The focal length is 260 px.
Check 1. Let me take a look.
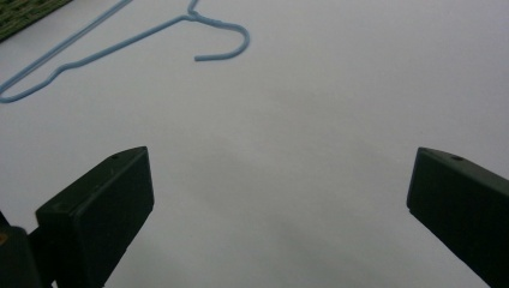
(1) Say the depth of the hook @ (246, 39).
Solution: About 0.263 metres
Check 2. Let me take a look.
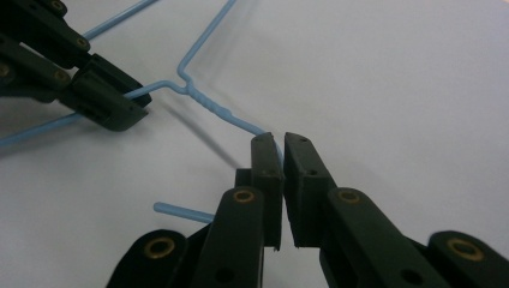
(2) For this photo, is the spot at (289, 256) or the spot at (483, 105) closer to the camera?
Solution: The spot at (289, 256)
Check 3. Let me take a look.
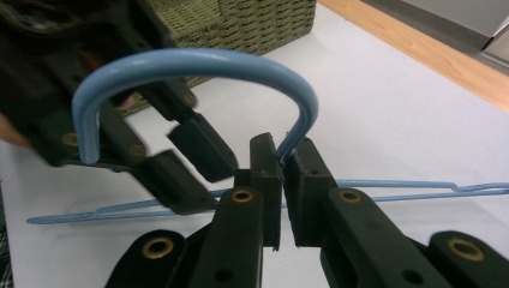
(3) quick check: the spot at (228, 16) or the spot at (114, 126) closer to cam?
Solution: The spot at (114, 126)
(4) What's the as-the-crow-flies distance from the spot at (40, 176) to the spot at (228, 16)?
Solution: About 0.268 metres
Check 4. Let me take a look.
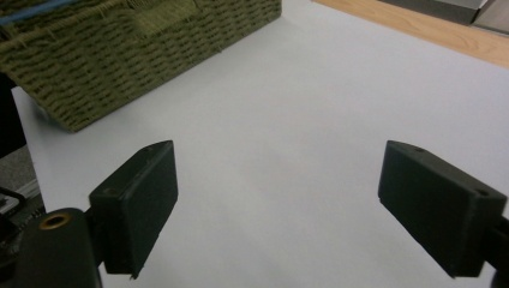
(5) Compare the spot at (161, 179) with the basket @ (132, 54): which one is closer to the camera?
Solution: The spot at (161, 179)
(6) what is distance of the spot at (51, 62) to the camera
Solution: About 0.287 metres
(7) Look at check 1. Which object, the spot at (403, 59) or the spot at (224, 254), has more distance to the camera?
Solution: The spot at (403, 59)
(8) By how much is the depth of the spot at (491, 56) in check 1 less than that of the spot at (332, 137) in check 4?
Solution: 0.074 metres
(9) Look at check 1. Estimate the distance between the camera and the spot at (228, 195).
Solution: About 0.180 metres
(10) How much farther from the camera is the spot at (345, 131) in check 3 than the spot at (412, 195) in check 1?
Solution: 0.201 metres
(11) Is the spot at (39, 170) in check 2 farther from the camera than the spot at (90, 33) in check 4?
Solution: No
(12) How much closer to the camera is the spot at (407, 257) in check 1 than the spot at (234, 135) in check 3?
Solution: 0.147 metres
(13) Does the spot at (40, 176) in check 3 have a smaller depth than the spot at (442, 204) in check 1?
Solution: No
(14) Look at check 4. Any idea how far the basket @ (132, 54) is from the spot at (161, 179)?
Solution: About 0.304 metres
